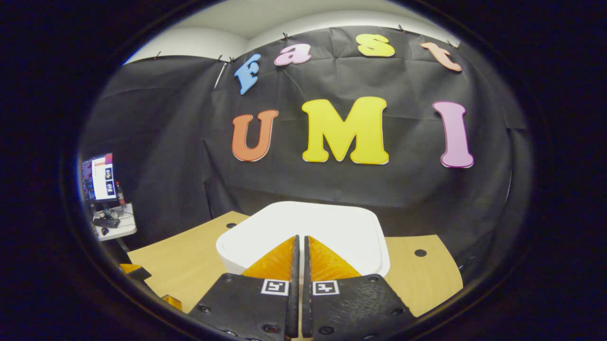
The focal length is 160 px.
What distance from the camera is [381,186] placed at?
0.514 m

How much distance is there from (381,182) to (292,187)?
37.1 centimetres

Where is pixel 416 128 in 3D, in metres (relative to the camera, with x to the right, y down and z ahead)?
(0.409, -0.199, 0.423)

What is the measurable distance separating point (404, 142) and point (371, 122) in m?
0.153

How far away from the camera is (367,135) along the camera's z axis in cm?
51.2

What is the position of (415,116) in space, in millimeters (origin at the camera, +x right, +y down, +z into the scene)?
(416, -251, 417)

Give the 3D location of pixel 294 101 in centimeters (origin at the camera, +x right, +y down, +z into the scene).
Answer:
(-5.0, -38.9, 62.1)

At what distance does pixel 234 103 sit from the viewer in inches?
31.03

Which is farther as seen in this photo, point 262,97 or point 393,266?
point 262,97

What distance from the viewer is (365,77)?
47.7cm

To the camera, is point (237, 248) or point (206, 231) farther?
point (206, 231)

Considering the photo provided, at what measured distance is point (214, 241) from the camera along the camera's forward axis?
1.666ft

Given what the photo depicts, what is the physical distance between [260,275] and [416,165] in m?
0.579

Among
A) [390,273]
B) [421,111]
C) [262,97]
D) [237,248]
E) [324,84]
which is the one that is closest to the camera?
[237,248]

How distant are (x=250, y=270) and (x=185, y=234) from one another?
2.432 ft

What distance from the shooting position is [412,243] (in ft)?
1.473

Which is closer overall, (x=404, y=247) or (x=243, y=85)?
(x=404, y=247)

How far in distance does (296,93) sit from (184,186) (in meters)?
0.987

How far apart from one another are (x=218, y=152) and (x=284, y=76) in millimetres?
669

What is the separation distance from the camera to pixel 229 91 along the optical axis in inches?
31.78

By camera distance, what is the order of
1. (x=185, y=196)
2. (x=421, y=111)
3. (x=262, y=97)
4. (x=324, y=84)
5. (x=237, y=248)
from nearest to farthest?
(x=237, y=248)
(x=421, y=111)
(x=324, y=84)
(x=262, y=97)
(x=185, y=196)

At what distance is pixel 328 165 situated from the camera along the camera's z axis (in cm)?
59.0

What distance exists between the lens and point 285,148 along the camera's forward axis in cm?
66.3
